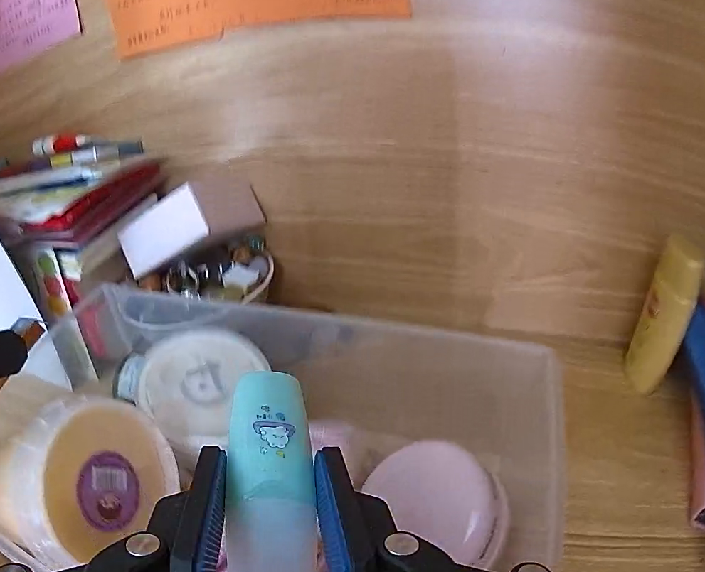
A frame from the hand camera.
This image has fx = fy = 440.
Let me know the depth of the surface at (451, 493). Report lengths in cm. No need to be exact. Number only. 14
Between the surface at (65, 368) and the surface at (445, 462), which is further from where the shot was taken? surface at (65, 368)
Is it more than 3 cm from the camera to the surface at (140, 560)? Answer yes or no. Yes
What distance is the surface at (486, 526) from the camera at? Report lengths in cm. No need to be exact. Number only. 13
Relative to the camera, is the surface at (8, 168) nearer than the surface at (94, 510)? Answer yes or no. No
Taking depth into account, what's the distance between the surface at (486, 526) and the surface at (65, 368)? Report lengths in cm. No need to be exact. Number only. 23
